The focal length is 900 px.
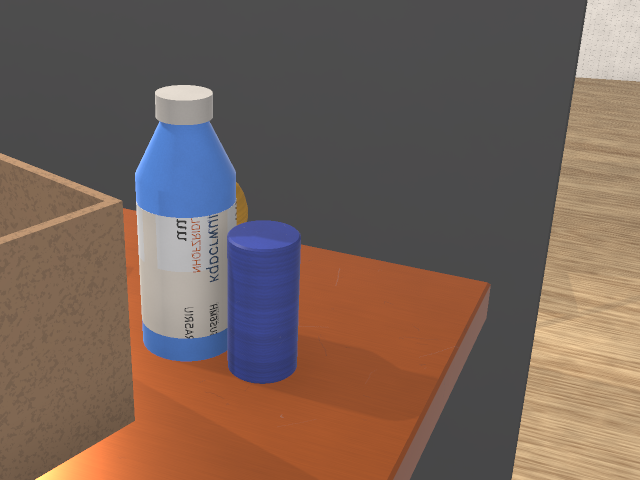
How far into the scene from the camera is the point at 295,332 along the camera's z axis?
0.491m

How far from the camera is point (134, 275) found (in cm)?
60.2

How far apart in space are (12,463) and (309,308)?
221mm

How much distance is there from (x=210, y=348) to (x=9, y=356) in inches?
5.78

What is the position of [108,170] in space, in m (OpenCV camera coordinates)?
(-0.236, -0.078, 1.007)

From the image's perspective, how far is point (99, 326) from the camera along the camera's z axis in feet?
1.371

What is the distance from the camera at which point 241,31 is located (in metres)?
0.883

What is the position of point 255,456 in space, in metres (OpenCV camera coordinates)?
(-0.031, 0.104, 0.435)

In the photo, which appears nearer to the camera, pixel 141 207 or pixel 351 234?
pixel 141 207

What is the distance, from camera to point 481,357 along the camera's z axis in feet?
3.019

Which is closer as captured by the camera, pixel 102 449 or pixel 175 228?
pixel 102 449

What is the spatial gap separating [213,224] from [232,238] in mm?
18

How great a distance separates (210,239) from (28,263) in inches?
4.90

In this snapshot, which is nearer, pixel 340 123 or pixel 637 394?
pixel 340 123

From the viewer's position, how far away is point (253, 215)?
958 millimetres

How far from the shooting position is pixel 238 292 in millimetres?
472

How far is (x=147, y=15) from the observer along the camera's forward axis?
36.01 inches
